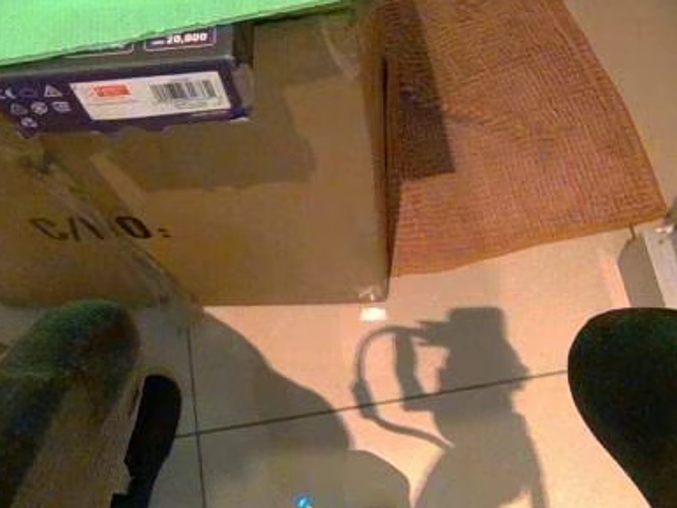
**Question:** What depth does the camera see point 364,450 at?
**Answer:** Approx. 30.8 in.

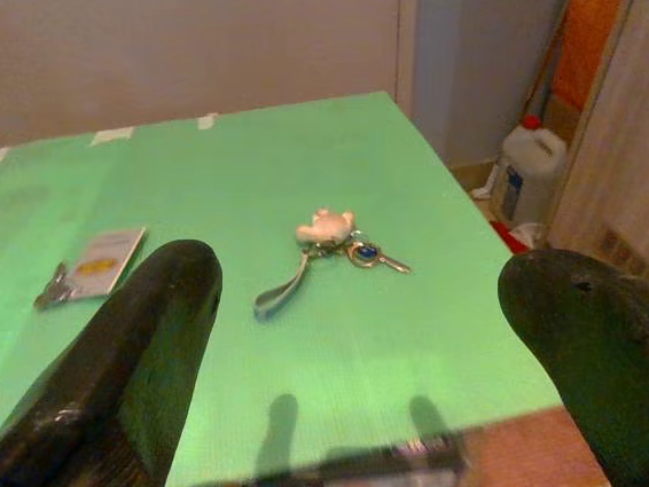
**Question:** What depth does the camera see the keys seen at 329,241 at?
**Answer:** Approx. 14.3 in.

